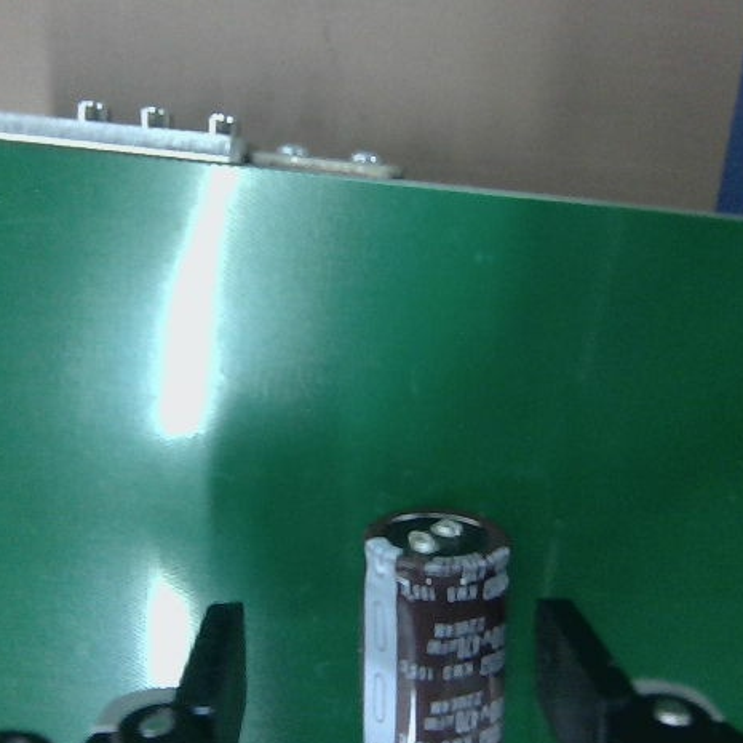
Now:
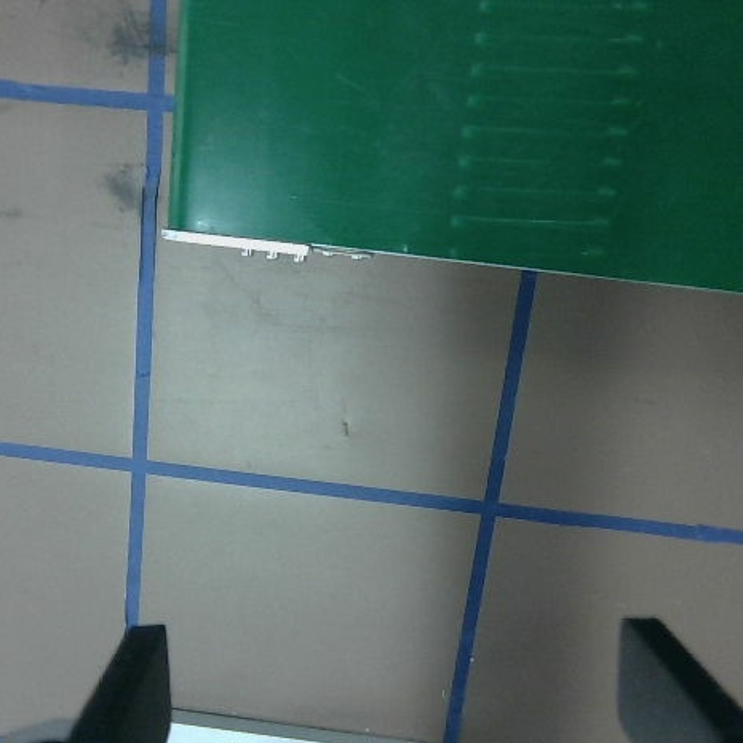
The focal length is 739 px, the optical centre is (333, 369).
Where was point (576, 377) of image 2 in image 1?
out of view
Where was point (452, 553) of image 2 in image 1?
out of view
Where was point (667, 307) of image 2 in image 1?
out of view
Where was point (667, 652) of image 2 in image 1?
on the gripper
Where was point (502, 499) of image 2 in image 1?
out of view
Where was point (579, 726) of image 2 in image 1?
out of view
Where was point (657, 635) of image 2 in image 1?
on the gripper
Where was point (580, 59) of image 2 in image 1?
out of view
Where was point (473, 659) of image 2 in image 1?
out of view
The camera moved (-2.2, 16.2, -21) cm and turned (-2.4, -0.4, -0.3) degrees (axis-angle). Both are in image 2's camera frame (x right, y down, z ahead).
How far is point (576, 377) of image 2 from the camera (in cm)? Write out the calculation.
Match in image 1: out of view, so can't triangulate
Depth by eye ≈ 47.8 cm
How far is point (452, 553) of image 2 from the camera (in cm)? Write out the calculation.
Match in image 1: out of view, so can't triangulate
Depth by eye ≈ 51.1 cm
